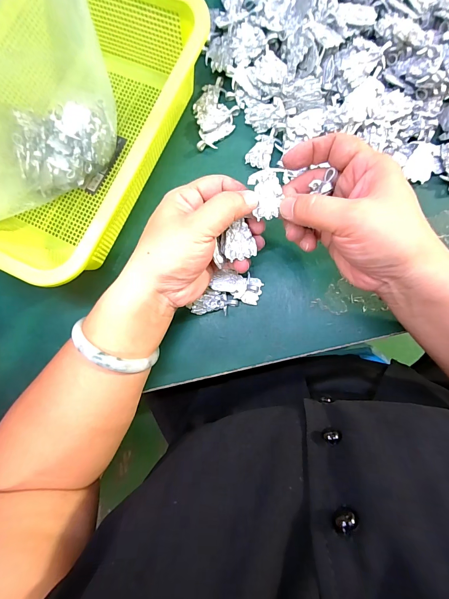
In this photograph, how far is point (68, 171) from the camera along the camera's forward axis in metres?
0.290

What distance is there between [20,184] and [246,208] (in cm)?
23.6

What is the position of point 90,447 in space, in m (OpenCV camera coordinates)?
(-0.103, 0.114, 0.229)

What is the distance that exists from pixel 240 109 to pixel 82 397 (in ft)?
0.983

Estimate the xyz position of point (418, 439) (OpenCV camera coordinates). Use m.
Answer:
(0.108, 0.078, 0.165)

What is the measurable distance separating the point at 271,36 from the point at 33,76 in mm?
235

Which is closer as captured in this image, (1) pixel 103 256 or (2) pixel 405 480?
(2) pixel 405 480

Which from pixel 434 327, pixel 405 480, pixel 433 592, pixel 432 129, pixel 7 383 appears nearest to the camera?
pixel 433 592

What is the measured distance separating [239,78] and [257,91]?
21mm

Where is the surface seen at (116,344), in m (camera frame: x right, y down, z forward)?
(-0.078, 0.032, 0.213)

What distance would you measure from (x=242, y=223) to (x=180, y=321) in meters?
0.109

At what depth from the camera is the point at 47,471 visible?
0.706 ft

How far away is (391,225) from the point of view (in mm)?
175

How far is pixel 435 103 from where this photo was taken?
269 millimetres

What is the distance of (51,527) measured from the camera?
0.649ft

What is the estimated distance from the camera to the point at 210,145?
0.298 m

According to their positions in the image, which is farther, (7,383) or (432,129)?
(7,383)

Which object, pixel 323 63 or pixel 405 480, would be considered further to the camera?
pixel 323 63

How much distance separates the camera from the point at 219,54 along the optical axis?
300mm

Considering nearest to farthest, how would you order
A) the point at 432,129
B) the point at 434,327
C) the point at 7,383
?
the point at 434,327 → the point at 432,129 → the point at 7,383

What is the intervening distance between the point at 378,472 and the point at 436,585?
4.2cm

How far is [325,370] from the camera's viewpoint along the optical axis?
33.0cm

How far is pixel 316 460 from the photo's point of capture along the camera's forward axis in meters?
0.165
